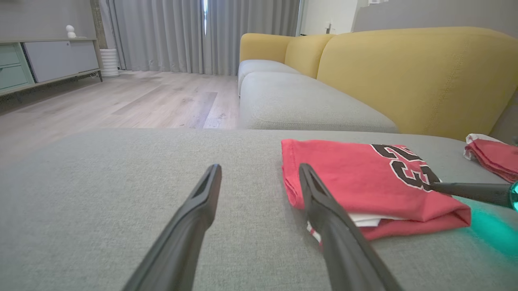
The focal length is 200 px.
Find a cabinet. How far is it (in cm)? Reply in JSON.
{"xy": [44, 61], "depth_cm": 157.9}
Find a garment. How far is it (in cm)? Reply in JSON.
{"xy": [364, 178], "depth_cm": 23.2}
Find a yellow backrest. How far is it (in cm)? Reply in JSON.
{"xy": [405, 72], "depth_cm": 72.7}
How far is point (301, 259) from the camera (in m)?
0.180
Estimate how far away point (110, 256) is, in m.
0.168
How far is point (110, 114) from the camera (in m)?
1.449
